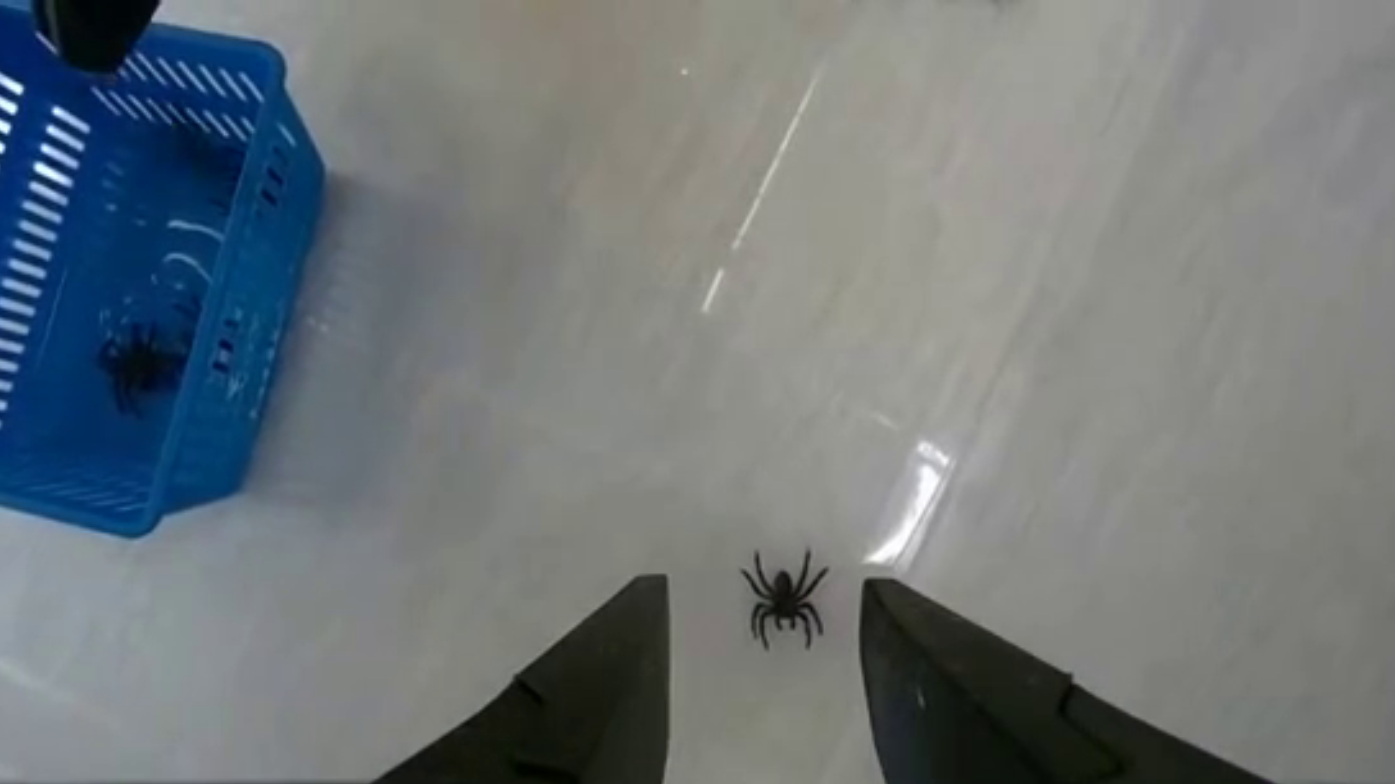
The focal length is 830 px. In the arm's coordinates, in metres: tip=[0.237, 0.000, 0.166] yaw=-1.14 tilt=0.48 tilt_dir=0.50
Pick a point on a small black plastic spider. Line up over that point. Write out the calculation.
Small black plastic spider: pixel (785, 595)
Going straight down, the gripper lands at: (742, 591)
Offset right in the image ≈ 0.013 m
Offset up in the image ≈ -0.002 m
Image right, in the arm's axes = (cos(yaw), sin(yaw)) = (cos(-1.14), sin(-1.14)) = (0.418, -0.909)
Image up, in the arm's axes = (-sin(yaw), cos(yaw)) = (0.909, 0.418)
Move = offset right * image right + offset up * image up = 0.013 * (0.418, -0.909) + (-0.002) * (0.909, 0.418) = (0.004, -0.013) m
Goal = tip + move = (0.237, 0.000) + (0.004, -0.013) = (0.241, -0.013) m
Length of the move = sqrt(0.004^2 + (-0.013)^2) = 0.014 m
Lined up before moving (within 0.02 m)? 0.014 < 0.02, so yes
